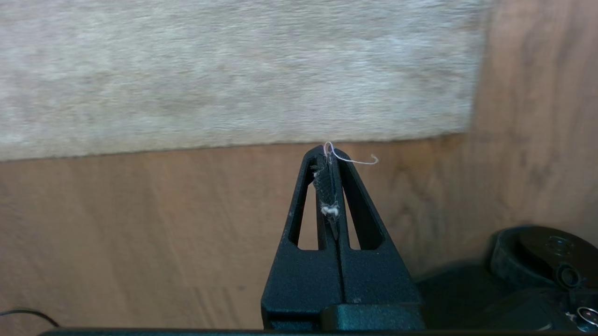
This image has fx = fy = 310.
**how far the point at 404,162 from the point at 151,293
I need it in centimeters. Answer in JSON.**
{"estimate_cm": 53.9}

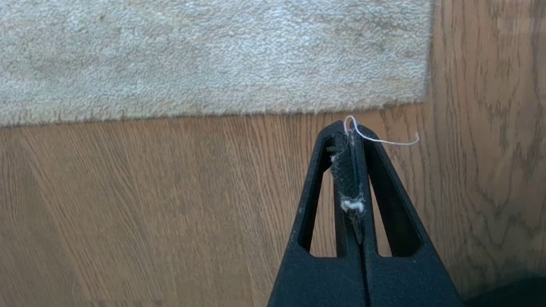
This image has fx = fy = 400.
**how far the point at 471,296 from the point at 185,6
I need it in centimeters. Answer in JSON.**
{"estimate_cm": 51.5}

